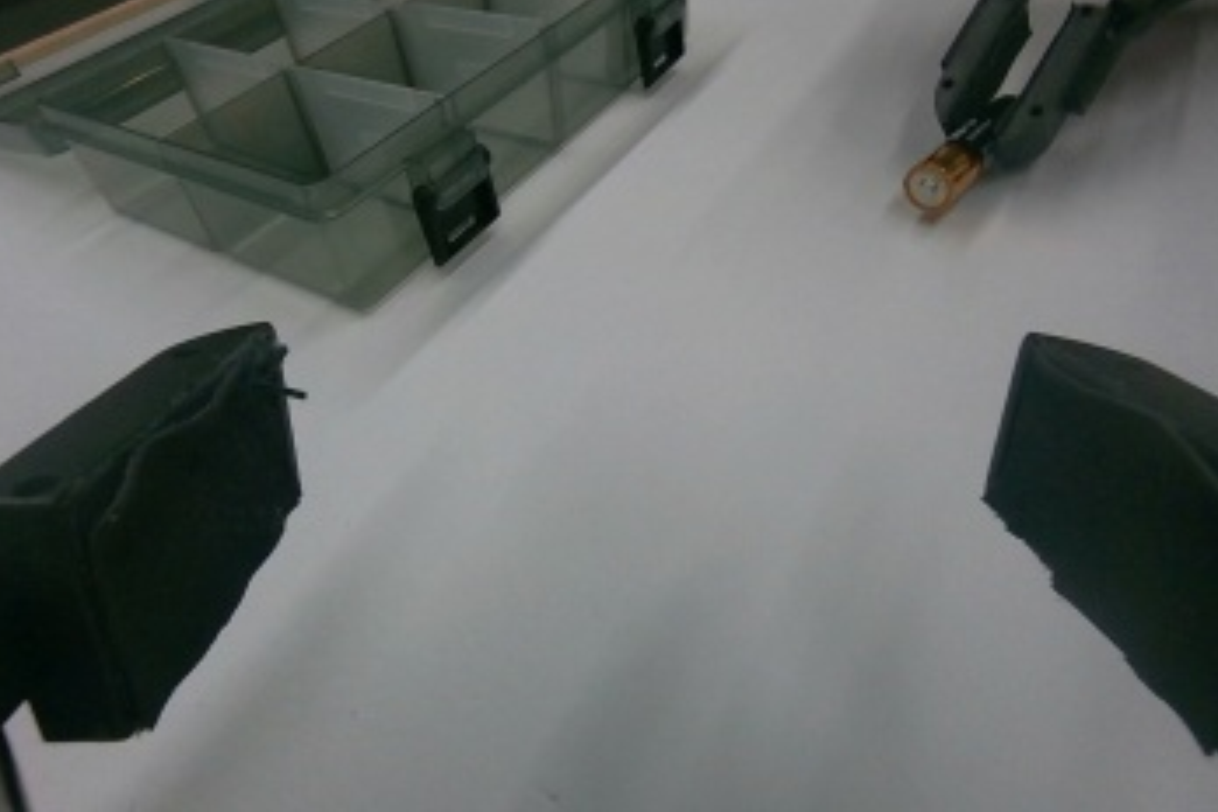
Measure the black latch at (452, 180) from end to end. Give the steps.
Actual span ~ 2.8 cm
Opposite edges: (441, 147), (472, 240)
Span in pixels = sqrt((472 - 441)**2 + (240 - 147)**2) = 98 px
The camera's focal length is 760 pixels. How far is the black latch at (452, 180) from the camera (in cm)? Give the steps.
Distance from the camera = focal length * actual span / span in pixels = 760 * 2.8 / 98 = 21.7 cm
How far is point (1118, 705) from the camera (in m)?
0.124
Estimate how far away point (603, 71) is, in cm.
26.6
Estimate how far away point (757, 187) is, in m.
0.239
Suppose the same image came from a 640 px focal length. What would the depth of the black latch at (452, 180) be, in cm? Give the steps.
Distance from the camera = focal length * actual span / span in pixels = 640 * 2.8 / 98 = 18.3 cm
